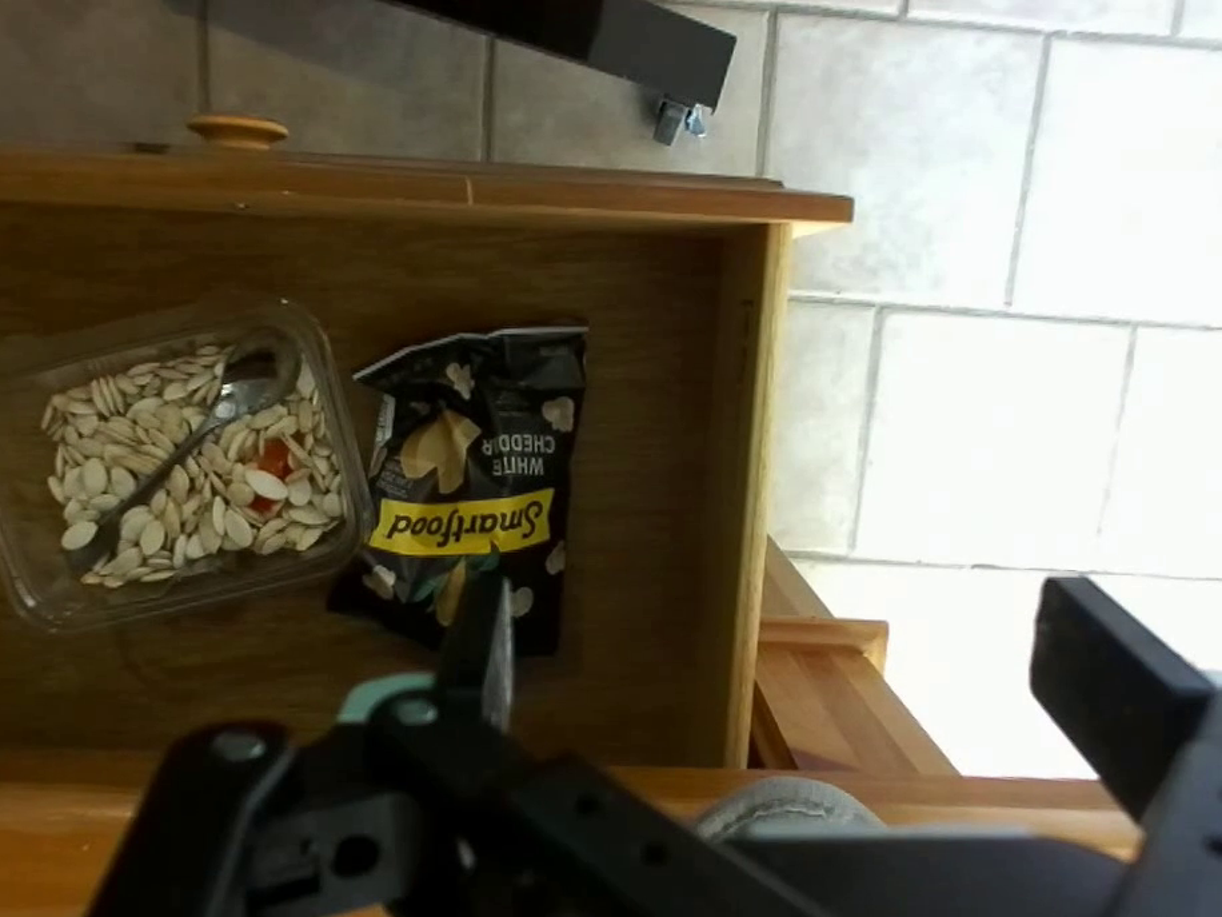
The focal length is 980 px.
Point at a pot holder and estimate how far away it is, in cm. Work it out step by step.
Pixel: (786, 798)
Opposite edges: (701, 813), (858, 799)
Apparent size = √((858 − 701)² + (813 − 799)²) = 158 px
Physical size ≈ 4.9 cm
Distance = focal length × physical size ÷ apparent size = 980 × 4.9 ÷ 158 = 30.4 cm
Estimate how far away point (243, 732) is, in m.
0.108
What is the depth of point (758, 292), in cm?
42.8
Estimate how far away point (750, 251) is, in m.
0.453
